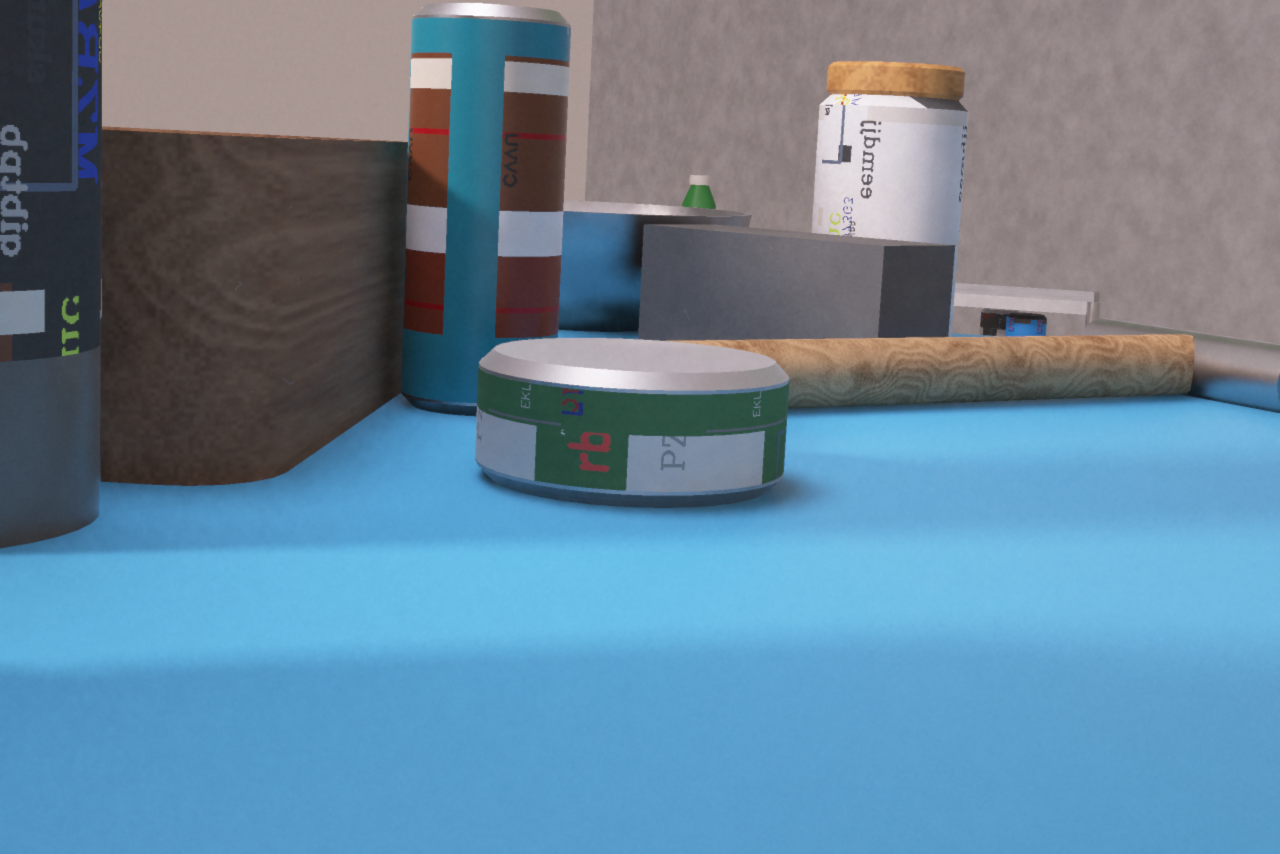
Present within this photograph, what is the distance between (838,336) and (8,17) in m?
0.443

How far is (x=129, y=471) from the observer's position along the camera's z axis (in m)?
0.458

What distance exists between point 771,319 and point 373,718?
0.512m

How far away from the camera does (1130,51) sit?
150.81 inches

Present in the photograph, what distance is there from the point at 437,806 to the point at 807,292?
53.6 centimetres

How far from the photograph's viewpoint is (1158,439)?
0.623 m

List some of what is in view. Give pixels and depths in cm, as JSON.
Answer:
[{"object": "block", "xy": [789, 285], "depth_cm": 76.9}, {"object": "hammer", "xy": [1025, 367], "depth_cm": 68.7}]

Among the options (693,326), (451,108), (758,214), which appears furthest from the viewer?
(758,214)

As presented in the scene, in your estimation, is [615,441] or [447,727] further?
[615,441]

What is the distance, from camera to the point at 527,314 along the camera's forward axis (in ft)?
1.952

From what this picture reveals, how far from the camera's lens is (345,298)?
21.41 inches

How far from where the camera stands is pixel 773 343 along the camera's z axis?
2.088 ft

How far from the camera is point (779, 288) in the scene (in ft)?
2.537

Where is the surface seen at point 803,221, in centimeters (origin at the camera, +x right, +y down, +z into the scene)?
(44.1, -55.5, 485.5)

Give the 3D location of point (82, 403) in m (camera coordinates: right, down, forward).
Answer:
(-0.125, -0.005, 0.402)

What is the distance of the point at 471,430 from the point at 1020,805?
1.089 ft

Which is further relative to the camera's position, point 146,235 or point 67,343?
point 146,235

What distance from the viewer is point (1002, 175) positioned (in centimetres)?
418.3
